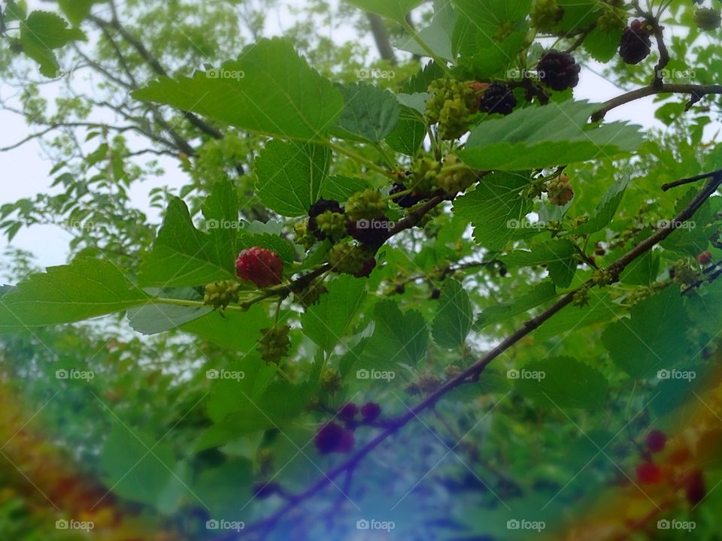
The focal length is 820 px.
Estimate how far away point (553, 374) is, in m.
0.363
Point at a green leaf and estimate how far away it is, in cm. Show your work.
Position in the image: (258, 94)
Endpoints: (133, 92), (342, 100)
Size in pixels = sqrt((342 - 133)**2 + (100 - 92)**2) = 209 px
Real size ~ 6.7 cm
Depth = focal length * real size / size in pixels = 820 * 6.7 / 209 = 26.3 cm
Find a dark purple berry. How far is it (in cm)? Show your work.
Position in the image: (558, 70)
Endpoints: (540, 58), (578, 83)
Size in pixels = sqrt((578 - 540)**2 + (83 - 58)**2) = 45 px
Real size ~ 1.7 cm
Depth = focal length * real size / size in pixels = 820 * 1.7 / 45 = 31.0 cm
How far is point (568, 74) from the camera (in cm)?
31.5
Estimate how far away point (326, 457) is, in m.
0.353
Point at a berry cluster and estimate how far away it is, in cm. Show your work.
Position in the image: (259, 267)
Endpoints: (236, 259), (283, 274)
Size in pixels = sqrt((283 - 236)**2 + (274 - 259)**2) = 49 px
Real size ~ 1.8 cm
Depth = focal length * real size / size in pixels = 820 * 1.8 / 49 = 30.1 cm
